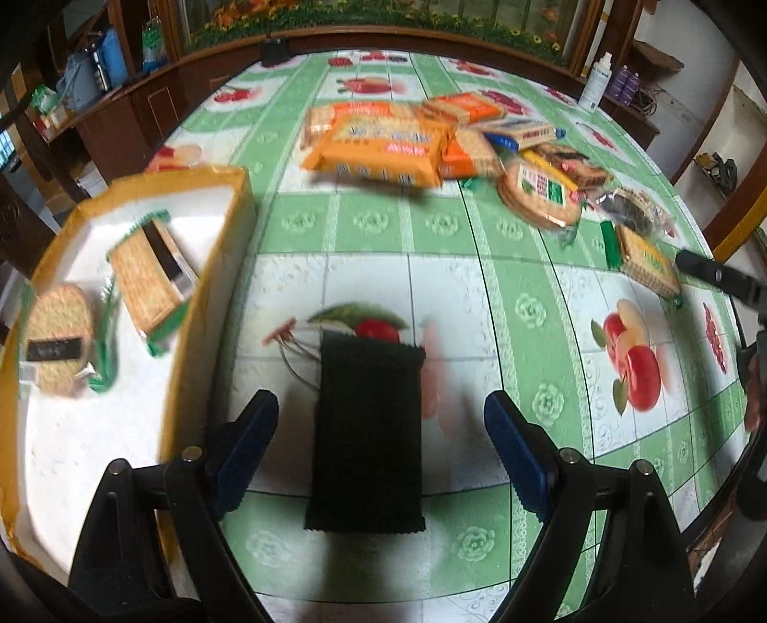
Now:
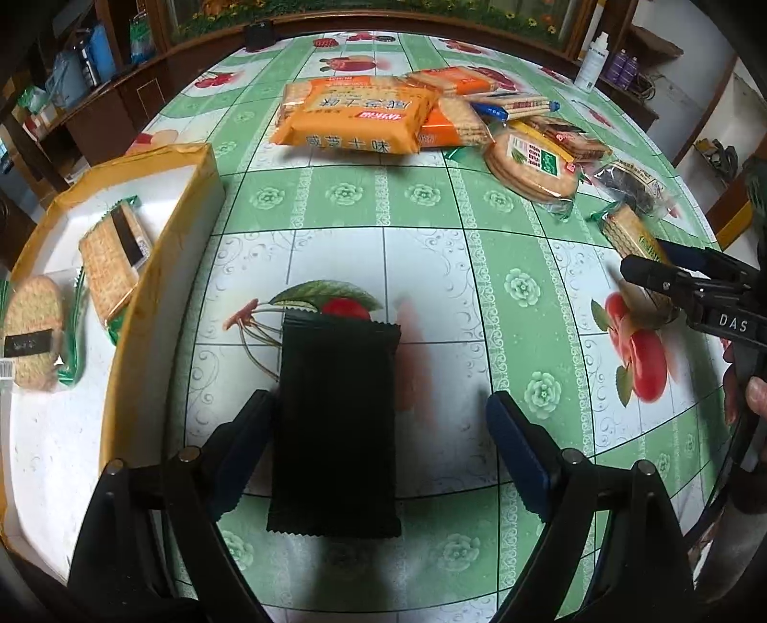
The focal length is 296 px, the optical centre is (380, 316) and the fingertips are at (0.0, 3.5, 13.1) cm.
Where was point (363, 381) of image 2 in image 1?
[396, 392]
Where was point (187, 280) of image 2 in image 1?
[225, 296]
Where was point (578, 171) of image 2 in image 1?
[582, 198]
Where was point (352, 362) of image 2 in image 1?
[386, 376]
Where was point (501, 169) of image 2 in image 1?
[512, 199]
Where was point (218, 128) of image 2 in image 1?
[242, 147]
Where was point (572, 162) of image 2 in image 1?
[576, 190]
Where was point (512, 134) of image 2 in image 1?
[522, 165]
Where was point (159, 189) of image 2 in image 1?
[192, 206]
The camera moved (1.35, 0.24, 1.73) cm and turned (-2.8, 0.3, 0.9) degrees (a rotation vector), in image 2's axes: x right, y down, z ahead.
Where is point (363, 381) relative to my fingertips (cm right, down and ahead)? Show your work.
Same point in image 1: (396, 392)
Lens distortion: small
Without the rotation = (396, 392) rotated by (2.8, -0.3, -0.9) degrees = (395, 376)
Parallax in x = 395 - 363 = 32 px
Pixels from centre = 395 - 380 = 15 px
Depth = (focal length * move right - pixels from centre * move ahead) / parallax = (296 * 1.35 - 15 * 1.73) / 32 = (399.6 - 25.95) / 32 = 373.65 / 32 = 11.7 cm
Right of the camera = (x - centre x) * depth / focal length = (363 - 380) * 11.7 / 296 = -0.7 cm
Down from the camera = (y - centre y) * depth / focal length = (381 - 316) * 11.7 / 296 = 2.6 cm
Offset = (right, down, depth) - fingertips = (-0.7, 2.6, 11.7) - (0.0, 3.5, 13.1) = (-0.7, -0.9, -1.4) cm
Would the fingertips close on that exact spot? maybe
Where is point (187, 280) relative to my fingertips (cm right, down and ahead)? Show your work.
Same point in image 1: (225, 296)
Lens distortion: too large to triangulate
Depth ≈ 12.4 cm
Right of the camera ≈ -9.6 cm
Down from the camera ≈ -1.8 cm
Offset = (right, down, depth) - fingertips = (-9.6, -1.8, 12.4) - (0.0, 3.5, 13.1) = (-9.6, -5.3, -0.7) cm
Would the fingertips close on that exact spot? no
